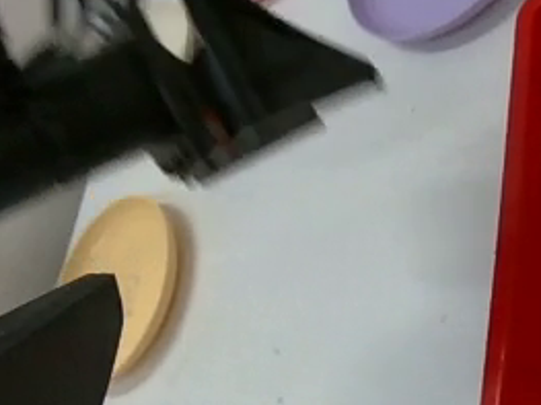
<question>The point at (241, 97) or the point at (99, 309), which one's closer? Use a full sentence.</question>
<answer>Of the two, the point at (99, 309) and the point at (241, 97), the one nearest the camera is the point at (99, 309).</answer>
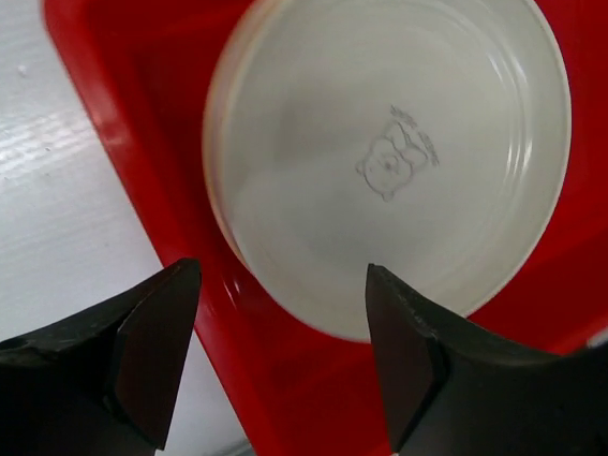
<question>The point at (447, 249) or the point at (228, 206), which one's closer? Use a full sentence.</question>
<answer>Of the two, the point at (228, 206) and the point at (447, 249), the one nearest the camera is the point at (228, 206).</answer>
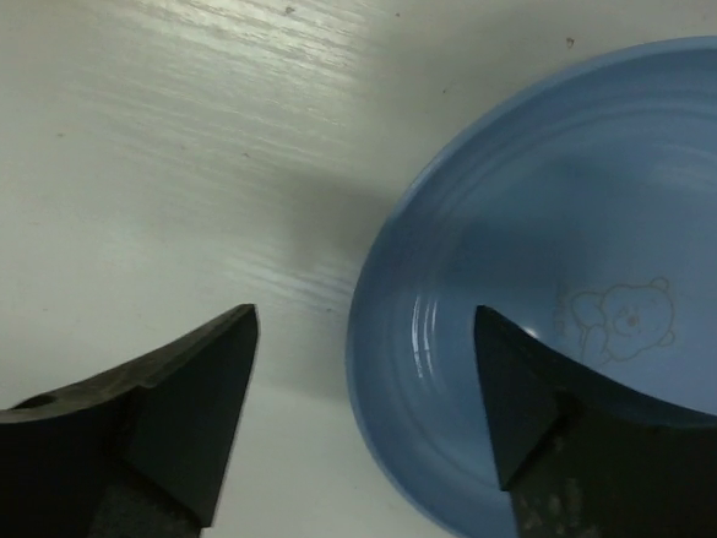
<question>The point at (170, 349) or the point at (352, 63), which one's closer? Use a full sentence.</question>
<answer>Of the two, the point at (352, 63) and the point at (170, 349), the one nearest the camera is the point at (170, 349).</answer>
